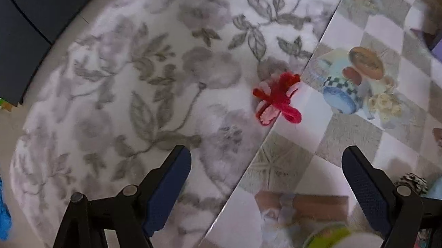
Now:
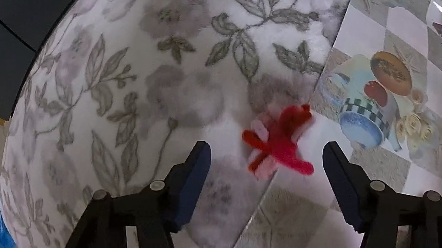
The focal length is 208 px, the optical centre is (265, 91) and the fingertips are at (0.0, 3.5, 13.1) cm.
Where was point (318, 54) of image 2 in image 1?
[308, 46]
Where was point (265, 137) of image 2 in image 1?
[268, 92]
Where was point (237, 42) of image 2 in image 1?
[251, 35]
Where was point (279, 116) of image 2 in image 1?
[278, 79]
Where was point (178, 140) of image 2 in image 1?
[205, 97]
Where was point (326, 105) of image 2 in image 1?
[312, 80]
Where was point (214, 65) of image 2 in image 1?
[234, 48]
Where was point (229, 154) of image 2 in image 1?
[242, 108]
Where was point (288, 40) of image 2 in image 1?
[288, 35]
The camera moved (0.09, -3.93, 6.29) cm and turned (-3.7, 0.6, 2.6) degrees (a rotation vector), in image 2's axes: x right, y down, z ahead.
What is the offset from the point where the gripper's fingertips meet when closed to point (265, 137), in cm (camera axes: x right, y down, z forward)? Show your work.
Same point in image 1: (268, 92)
Lens distortion: small
With the camera's turn undone = (268, 92) rotated by (3.7, -0.6, -2.6) degrees = (266, 78)
Parallax in y = 78 - 137 = -59 px
Pixels from centre = 78 - 91 = -13 px
Depth = (focal length * move down - pixels from centre * move ahead) / parallax = (208 * (-3.93) - (-13) * 6.29) / (-59) = (-817.44 - (-81.77)) / (-59) = -735.67 / (-59) = 12.5 cm
Right of the camera = (x - centre x) * depth / focal length = (265 - 265) * 12.5 / 208 = 0.0 cm
Down from the camera = (y - centre y) * depth / focal length = (137 - 91) * 12.5 / 208 = 2.8 cm
Offset = (right, down, depth) - fingertips = (0.0, 2.8, 12.5) - (0.0, 3.5, 13.1) = (0.0, -0.7, -0.6) cm
Between the fingers? yes
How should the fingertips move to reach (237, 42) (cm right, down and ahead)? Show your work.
Same point in image 1: (251, 35)
Lens distortion: too large to triangulate
Depth ≈ 16.6 cm
Right of the camera = (x - centre x) * depth / focal length = (237 - 265) * 16.6 / 208 = -2.2 cm
Down from the camera = (y - centre y) * depth / focal length = (42 - 91) * 16.6 / 208 = -3.9 cm
Offset = (right, down, depth) - fingertips = (-2.2, -3.9, 16.6) - (0.0, 3.5, 13.1) = (-2.2, -7.4, 3.5) cm
Between the fingers? no
